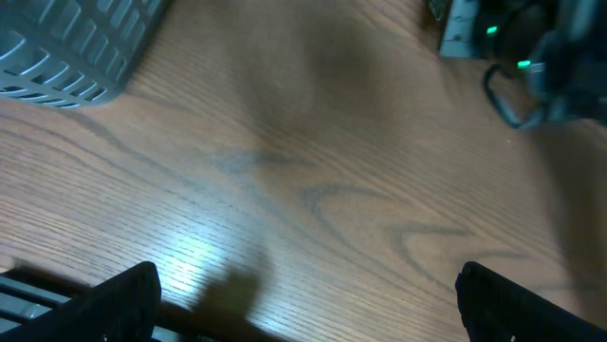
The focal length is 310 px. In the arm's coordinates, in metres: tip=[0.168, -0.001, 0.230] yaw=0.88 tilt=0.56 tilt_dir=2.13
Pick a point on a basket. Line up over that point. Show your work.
Basket: pixel (74, 41)
Spot straight below the gripper: (261, 218)
Error right in the picture ≈ -0.126 m
Error up in the picture ≈ 0.121 m
Picture right, in the arm's axes = (cos(yaw), sin(yaw)) = (cos(0.88), sin(0.88)) = (0.637, 0.771)
Picture up, in the arm's axes = (-sin(yaw), cos(yaw)) = (-0.771, 0.637)
Move = error right × picture right + error up × picture up = -0.126 × (0.637, 0.771) + 0.121 × (-0.771, 0.637) = (-0.174, -0.020) m
New position = tip + move = (0.168, -0.001) + (-0.174, -0.020) = (-0.006, -0.021) m
Distance to move = √((-0.174)² + (-0.020)²) = 0.175 m
Lined up before the move (within 0.02 m)? 0.175 ≥ 0.02, so no
